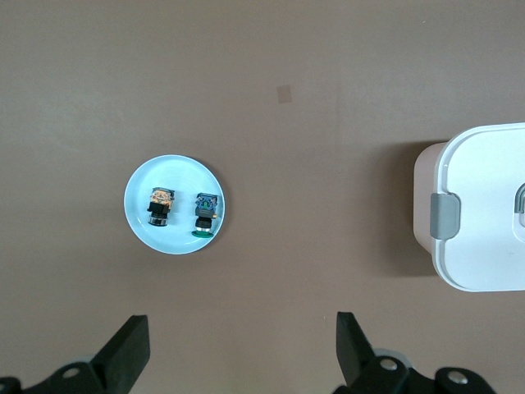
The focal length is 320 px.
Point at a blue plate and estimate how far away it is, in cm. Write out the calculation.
Location: (181, 174)
Edges: (174, 155), (174, 254)
Size in pixels = 254 - 155 = 99 px
Real size ≈ 18.4 cm
Distance = focal length × real size / size in pixels = 320 × 18.4 / 99 = 59.5 cm
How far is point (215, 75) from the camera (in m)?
0.559
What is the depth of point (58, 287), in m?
0.632
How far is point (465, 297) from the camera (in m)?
0.613
